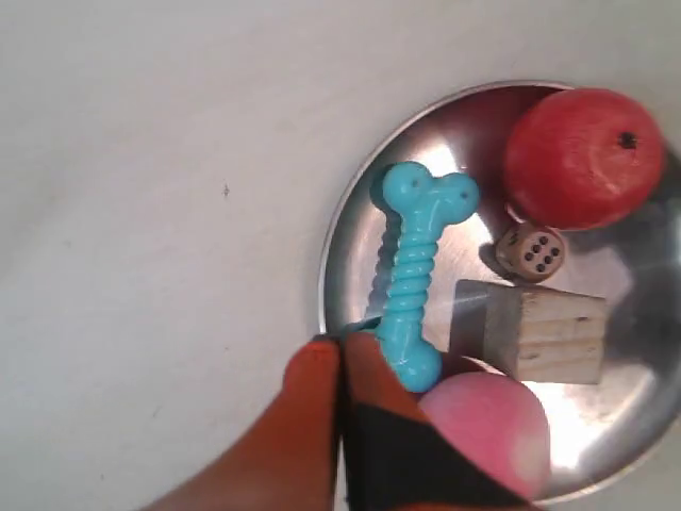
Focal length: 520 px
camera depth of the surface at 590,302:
30 centimetres
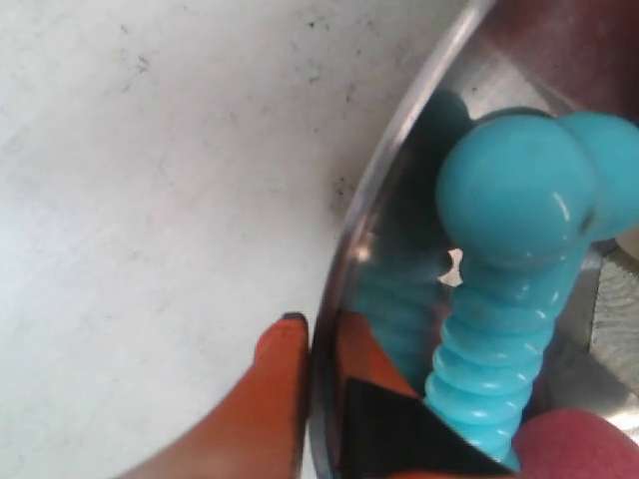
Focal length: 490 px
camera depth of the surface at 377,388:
8 centimetres
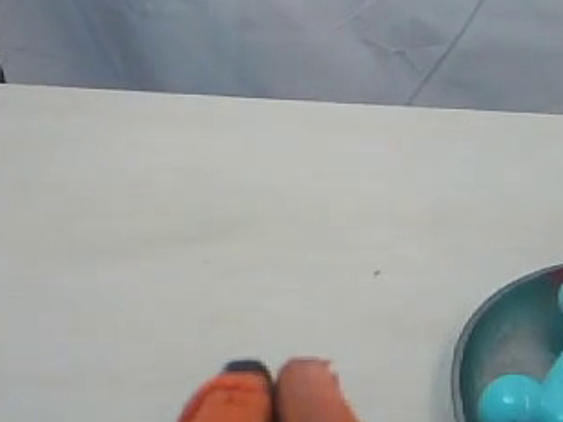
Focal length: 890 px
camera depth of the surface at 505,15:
82 centimetres
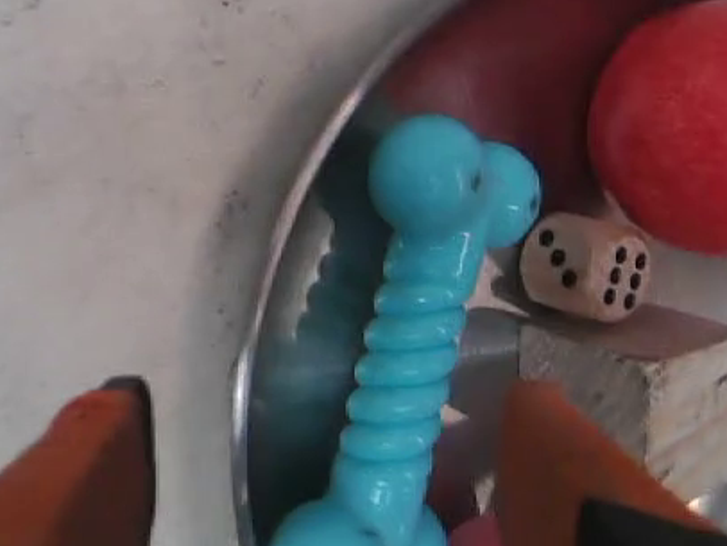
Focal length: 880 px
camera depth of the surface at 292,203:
21 centimetres
